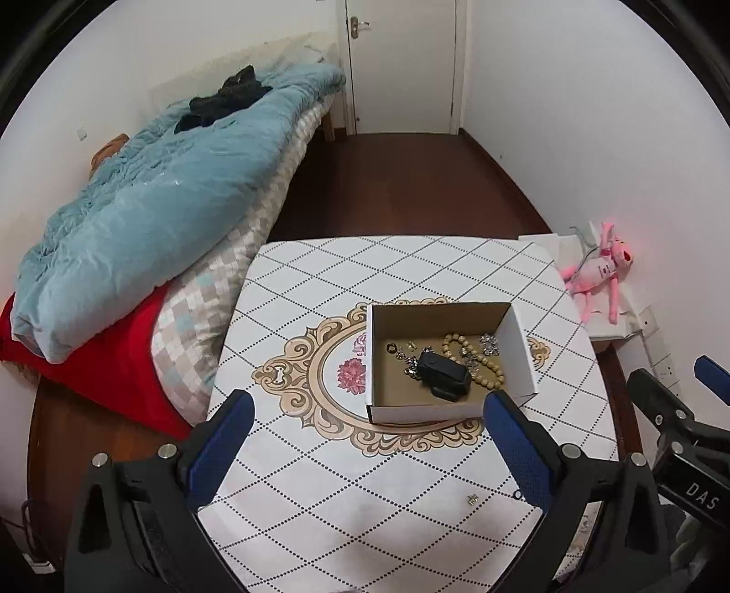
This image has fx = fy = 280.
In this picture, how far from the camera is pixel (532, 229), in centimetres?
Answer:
117.2
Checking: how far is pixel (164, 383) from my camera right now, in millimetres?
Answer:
334
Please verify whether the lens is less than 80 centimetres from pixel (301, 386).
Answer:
Yes
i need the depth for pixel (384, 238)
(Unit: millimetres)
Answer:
483
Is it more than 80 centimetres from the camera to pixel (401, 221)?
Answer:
Yes
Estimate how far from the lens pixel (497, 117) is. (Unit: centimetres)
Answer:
126.8
